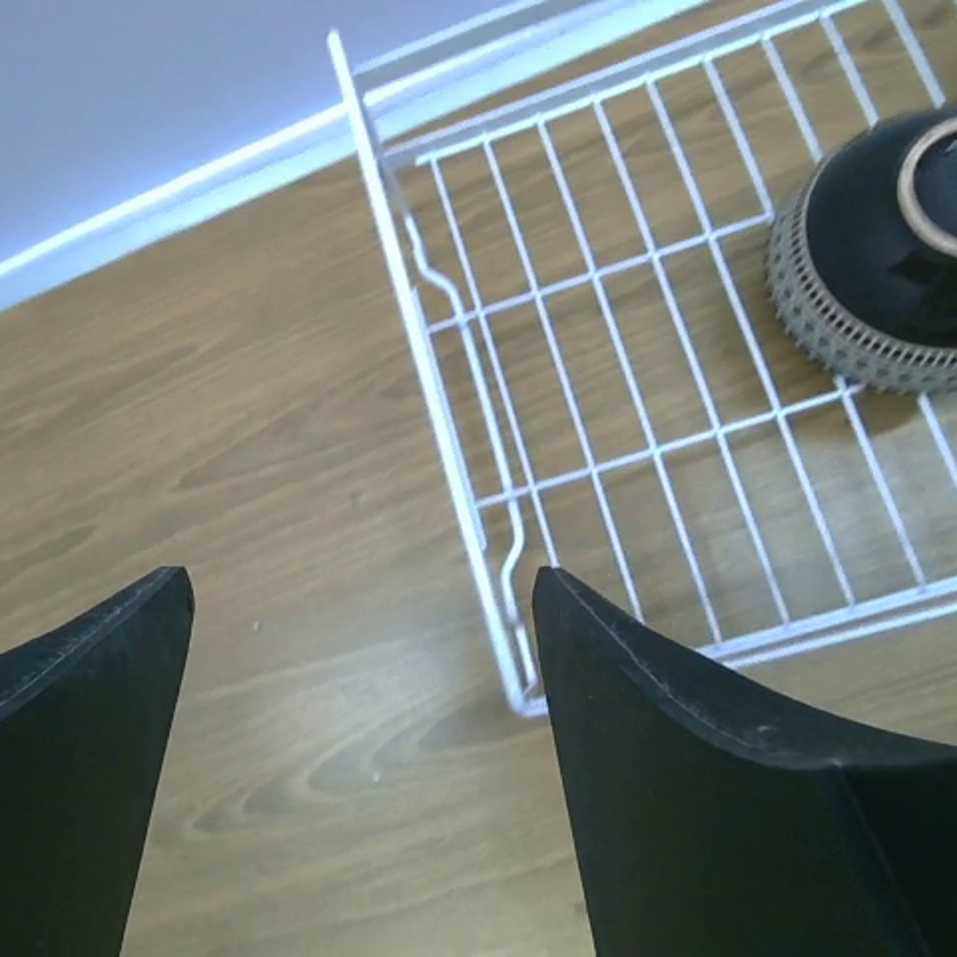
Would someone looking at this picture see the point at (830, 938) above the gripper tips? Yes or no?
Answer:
No.
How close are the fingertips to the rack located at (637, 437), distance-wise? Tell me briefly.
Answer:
The distance separating the rack from the fingertips is 26.2cm.
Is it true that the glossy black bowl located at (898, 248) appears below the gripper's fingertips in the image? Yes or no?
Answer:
No.
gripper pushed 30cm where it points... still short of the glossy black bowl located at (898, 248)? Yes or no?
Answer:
No
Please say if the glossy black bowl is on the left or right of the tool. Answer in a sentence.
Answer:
In this image, the glossy black bowl sits on the gripper's right.
